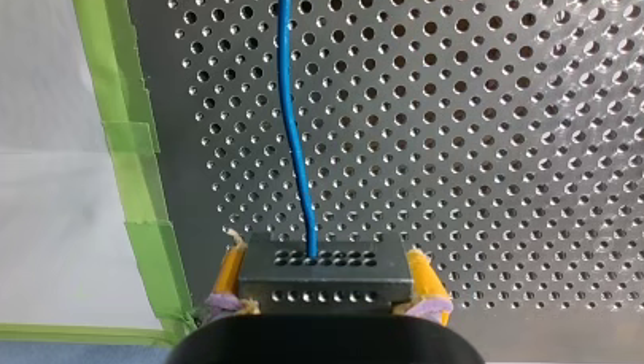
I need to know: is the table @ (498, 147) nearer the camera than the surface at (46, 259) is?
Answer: Yes
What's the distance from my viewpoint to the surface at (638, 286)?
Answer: 15.1 in
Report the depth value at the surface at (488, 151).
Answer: 13.7 in
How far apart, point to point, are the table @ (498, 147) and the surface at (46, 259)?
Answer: 16.5 in
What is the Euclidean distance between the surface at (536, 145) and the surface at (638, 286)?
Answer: 6.1 in
